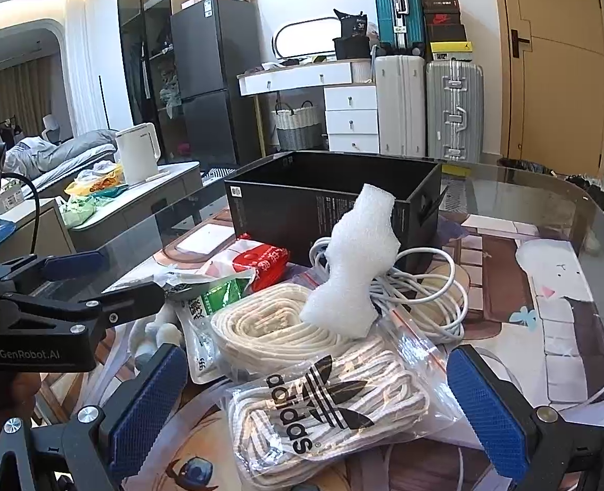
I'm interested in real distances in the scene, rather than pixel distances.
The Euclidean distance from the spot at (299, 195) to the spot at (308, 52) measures 235.0 cm.
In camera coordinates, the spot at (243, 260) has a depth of 25.6 cm.
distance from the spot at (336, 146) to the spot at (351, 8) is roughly 108.6 cm
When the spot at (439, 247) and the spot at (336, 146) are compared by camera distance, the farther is the spot at (336, 146).
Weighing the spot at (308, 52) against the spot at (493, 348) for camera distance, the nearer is the spot at (493, 348).
